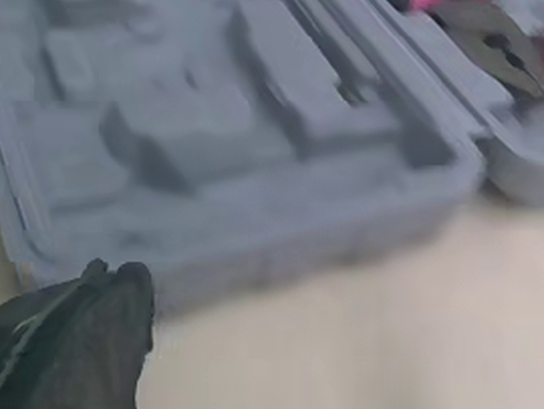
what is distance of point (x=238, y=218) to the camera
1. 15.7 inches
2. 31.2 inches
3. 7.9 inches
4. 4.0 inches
3.
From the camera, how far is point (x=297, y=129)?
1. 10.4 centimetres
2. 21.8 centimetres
2.
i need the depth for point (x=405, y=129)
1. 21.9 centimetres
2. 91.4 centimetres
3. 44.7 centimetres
1.
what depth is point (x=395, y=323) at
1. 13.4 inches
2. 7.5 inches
2.
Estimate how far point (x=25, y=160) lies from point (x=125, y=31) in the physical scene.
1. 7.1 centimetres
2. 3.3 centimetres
1.
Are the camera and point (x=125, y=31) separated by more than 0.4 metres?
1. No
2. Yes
1.
